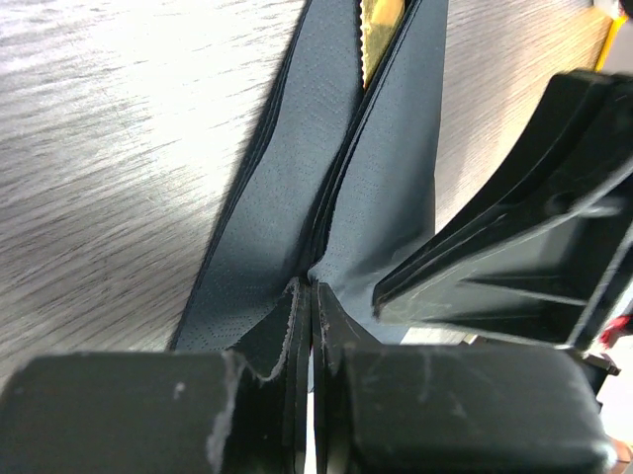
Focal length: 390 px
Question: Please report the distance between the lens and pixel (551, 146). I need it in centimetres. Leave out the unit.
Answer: 15

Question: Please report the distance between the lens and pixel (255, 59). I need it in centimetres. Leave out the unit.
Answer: 10

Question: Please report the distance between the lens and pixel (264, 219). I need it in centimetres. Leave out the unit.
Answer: 12

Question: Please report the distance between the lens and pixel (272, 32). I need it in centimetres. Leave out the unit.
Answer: 10

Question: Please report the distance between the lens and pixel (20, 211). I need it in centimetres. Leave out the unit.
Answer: 7

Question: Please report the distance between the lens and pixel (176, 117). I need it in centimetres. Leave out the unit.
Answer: 9

